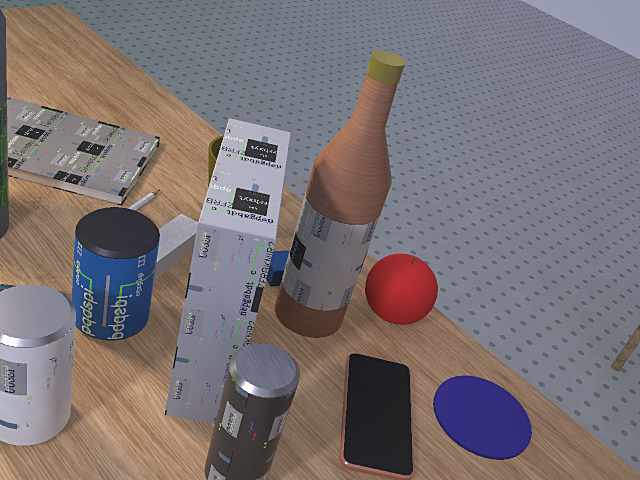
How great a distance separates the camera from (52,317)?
1.758ft

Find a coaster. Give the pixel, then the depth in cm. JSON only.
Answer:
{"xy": [482, 417], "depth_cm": 72.5}

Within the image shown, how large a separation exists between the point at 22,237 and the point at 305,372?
1.111ft

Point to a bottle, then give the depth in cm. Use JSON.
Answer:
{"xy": [340, 210], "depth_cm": 66.7}

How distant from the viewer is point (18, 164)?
2.807ft

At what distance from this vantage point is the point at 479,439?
70.0 cm

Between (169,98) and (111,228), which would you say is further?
(169,98)

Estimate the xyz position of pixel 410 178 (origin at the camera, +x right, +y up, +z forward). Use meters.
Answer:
(0.346, 0.235, 2.771)

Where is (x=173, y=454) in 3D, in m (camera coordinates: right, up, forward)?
(-0.124, -0.181, 0.610)

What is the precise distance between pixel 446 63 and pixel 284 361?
354.3 cm

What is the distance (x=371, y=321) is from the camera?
80.6cm

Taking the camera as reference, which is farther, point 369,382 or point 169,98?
point 169,98

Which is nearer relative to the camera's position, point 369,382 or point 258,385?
point 258,385

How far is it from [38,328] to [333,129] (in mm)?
2483

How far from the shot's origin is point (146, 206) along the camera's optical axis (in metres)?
0.87

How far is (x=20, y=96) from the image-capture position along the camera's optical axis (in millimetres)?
1005

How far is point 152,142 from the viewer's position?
96.5 cm

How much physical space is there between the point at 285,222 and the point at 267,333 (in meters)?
0.20

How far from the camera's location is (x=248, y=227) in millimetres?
525
